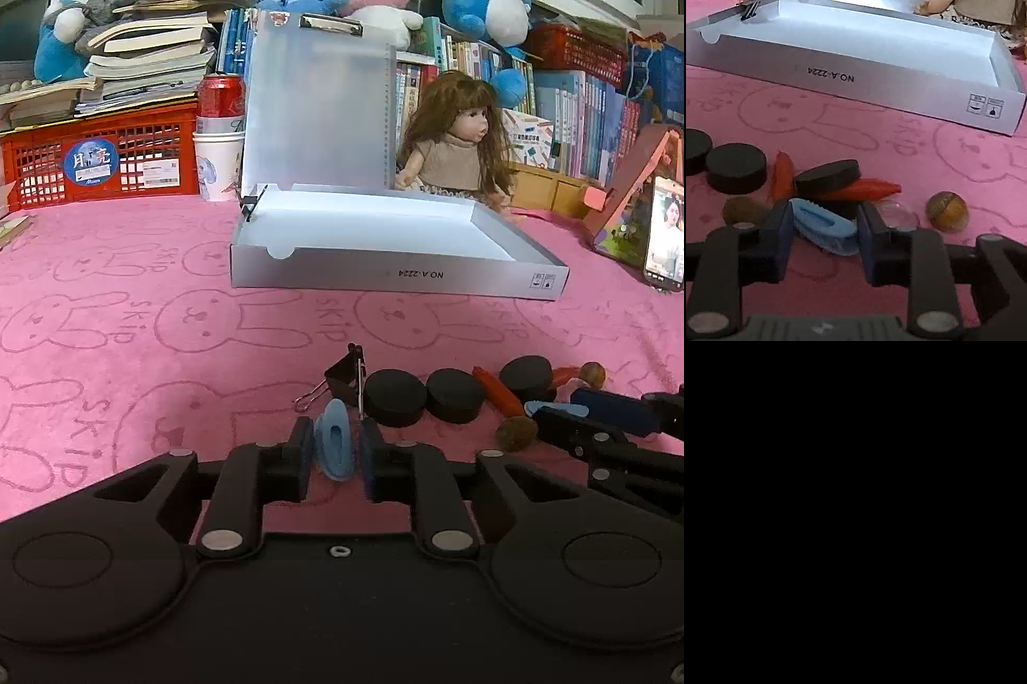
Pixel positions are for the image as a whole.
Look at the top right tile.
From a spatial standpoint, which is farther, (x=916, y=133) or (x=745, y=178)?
(x=916, y=133)

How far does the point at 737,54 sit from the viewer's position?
0.31m

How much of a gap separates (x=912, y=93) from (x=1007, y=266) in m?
0.23

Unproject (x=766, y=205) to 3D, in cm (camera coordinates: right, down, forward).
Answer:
(-4.1, 1.7, 17.8)

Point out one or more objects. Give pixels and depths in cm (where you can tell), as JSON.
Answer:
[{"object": "small clear bead", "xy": [897, 215]}, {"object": "small binder clip", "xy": [752, 9], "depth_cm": 43.2}]

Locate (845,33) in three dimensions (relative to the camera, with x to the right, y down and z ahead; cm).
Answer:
(-1.2, -17.0, 46.9)

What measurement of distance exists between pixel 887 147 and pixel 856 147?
0.02 metres

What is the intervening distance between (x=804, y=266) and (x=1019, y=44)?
0.47m

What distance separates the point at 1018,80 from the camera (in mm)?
316

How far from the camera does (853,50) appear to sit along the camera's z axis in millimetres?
413

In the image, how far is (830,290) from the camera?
15.9 cm

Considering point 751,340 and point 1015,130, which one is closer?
point 751,340

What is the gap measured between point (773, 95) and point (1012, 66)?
0.740ft

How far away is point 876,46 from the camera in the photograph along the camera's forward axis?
43.8 centimetres

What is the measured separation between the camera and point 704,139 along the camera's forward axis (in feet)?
0.71

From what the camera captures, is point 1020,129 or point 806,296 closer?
point 806,296

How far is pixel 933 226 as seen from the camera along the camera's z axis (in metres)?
0.20

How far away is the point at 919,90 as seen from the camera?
29.3cm
